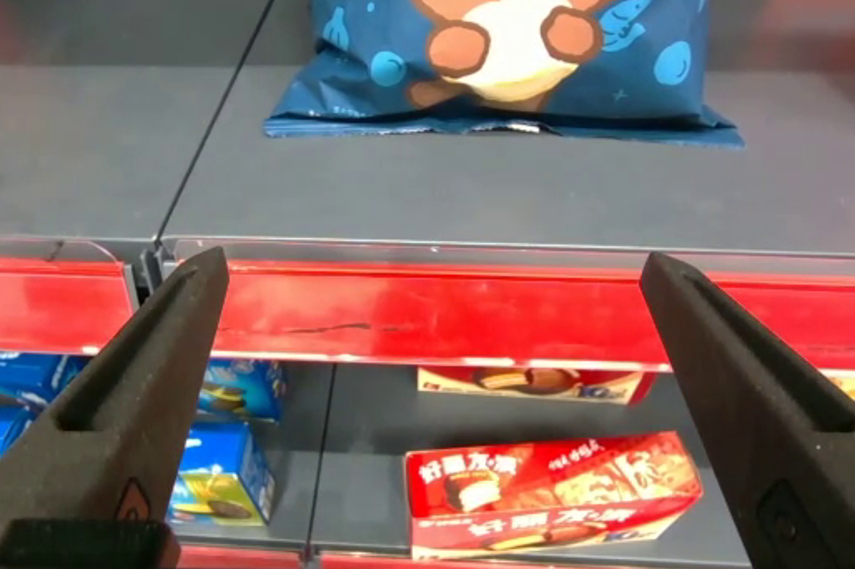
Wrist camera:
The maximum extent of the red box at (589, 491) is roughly 9.7 inches.
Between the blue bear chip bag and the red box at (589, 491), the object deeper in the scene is the red box.
